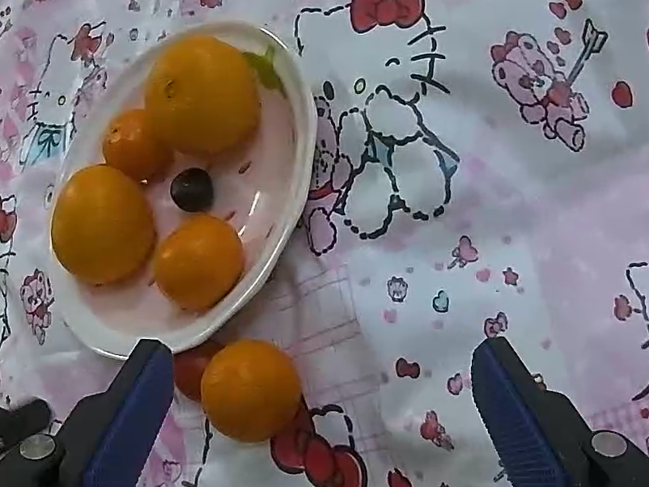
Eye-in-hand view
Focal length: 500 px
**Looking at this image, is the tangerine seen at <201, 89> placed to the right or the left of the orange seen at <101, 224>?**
Right

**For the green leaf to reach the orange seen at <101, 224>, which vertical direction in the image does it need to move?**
Down

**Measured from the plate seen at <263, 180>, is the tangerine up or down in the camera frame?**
Up

